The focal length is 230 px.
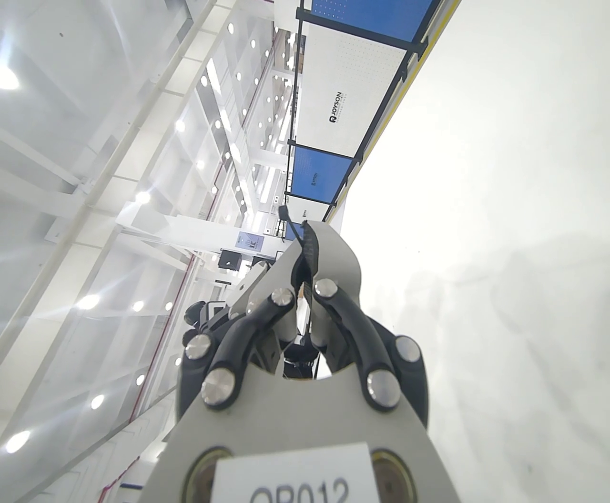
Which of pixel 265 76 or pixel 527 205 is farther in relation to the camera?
pixel 265 76

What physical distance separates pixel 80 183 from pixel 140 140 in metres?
1.496

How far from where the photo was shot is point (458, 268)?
175mm

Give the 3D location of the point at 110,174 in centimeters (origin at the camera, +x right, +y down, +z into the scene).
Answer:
(-436.4, -141.0, 462.7)

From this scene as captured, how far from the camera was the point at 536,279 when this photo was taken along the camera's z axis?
0.390 ft

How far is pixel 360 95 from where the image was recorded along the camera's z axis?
2212mm

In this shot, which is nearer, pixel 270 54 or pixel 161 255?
pixel 161 255

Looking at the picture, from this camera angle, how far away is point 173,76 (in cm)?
519.2

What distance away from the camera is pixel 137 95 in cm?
486.2

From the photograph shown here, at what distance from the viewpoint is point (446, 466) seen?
5.62 inches

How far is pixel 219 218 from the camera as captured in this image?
683.3cm

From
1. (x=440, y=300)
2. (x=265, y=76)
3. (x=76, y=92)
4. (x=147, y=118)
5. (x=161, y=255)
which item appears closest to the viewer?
(x=440, y=300)

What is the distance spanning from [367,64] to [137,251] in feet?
19.888

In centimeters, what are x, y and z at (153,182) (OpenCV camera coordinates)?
(-380.3, -137.6, 517.0)

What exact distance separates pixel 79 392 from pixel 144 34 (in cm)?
780.3

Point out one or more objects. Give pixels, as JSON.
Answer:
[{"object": "black zip tie", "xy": [290, 222]}]

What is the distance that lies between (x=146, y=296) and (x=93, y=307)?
129.3cm

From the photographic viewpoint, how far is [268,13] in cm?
643.6
